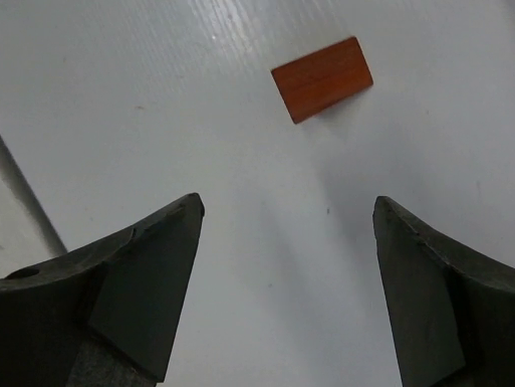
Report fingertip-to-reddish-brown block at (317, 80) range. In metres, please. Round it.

around 0.08 m

